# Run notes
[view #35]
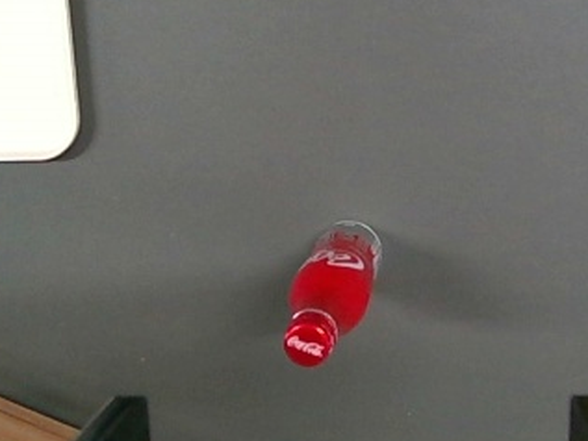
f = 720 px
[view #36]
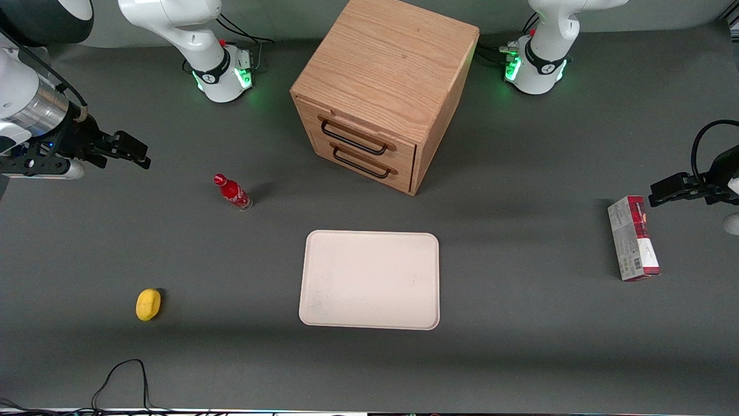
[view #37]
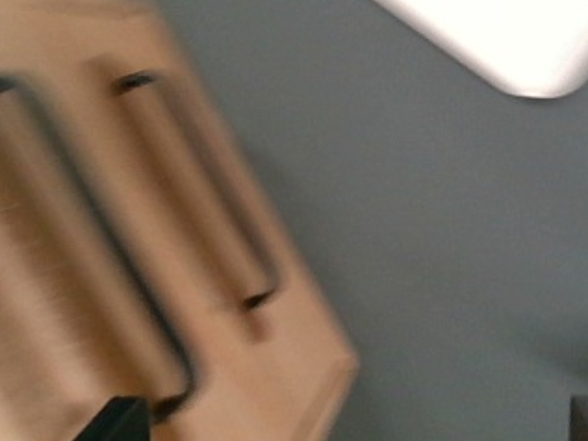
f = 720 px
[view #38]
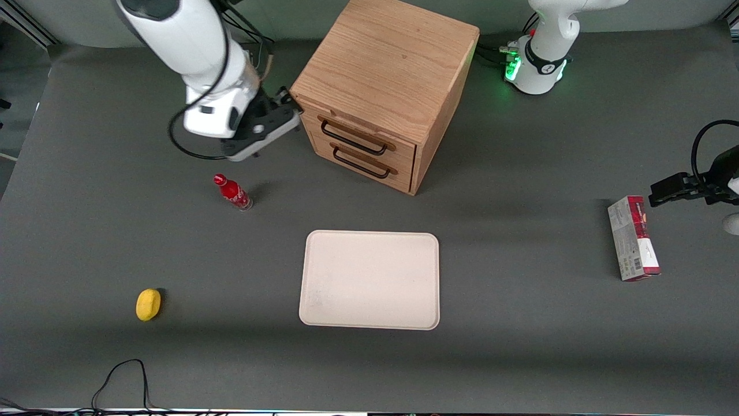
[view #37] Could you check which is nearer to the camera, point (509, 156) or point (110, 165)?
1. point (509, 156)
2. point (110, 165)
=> 2.
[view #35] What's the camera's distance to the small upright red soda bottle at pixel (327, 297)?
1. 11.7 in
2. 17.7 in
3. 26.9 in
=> 2.
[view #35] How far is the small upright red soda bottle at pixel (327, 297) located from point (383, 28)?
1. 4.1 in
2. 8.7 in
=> 2.
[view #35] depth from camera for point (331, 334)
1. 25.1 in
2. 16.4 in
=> 2.
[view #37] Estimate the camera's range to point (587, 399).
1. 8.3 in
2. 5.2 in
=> 2.
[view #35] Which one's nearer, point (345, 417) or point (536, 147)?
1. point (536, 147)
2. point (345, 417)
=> 1.
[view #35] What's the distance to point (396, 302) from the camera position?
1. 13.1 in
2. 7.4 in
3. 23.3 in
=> 3.
